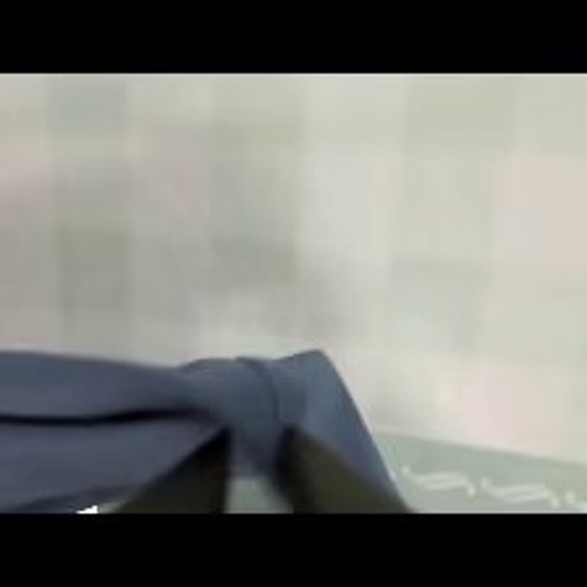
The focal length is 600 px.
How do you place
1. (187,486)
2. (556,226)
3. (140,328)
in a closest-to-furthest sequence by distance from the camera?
(187,486) < (556,226) < (140,328)

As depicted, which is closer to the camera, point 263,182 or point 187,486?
point 187,486

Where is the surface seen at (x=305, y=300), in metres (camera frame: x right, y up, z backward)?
(0.023, 0.013, -0.271)

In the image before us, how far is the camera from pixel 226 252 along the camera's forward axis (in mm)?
274

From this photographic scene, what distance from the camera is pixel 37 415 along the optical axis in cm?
29.0

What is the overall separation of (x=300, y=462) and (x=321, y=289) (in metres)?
0.11

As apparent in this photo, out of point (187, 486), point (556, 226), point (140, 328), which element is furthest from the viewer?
point (140, 328)

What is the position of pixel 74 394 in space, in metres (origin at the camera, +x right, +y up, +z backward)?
(-0.087, -0.032, -0.288)

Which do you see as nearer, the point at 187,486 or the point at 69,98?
the point at 187,486

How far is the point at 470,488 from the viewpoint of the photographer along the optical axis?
27.5cm

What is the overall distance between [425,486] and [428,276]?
0.10 m

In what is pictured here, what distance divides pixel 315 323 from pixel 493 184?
3.67 inches

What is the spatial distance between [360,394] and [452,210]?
0.09 m

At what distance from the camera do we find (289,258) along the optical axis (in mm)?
267

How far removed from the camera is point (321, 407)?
0.872 ft

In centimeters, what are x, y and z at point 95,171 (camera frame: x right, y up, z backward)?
(-7.4, 7.2, -27.8)

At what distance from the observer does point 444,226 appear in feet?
0.81

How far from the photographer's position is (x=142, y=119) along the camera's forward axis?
0.868ft

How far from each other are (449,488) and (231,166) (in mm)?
176

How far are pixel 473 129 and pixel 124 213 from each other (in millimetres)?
154

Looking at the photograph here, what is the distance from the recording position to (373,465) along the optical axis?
28.0cm

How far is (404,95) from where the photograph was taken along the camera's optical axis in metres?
0.24

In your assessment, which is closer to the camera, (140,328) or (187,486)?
(187,486)
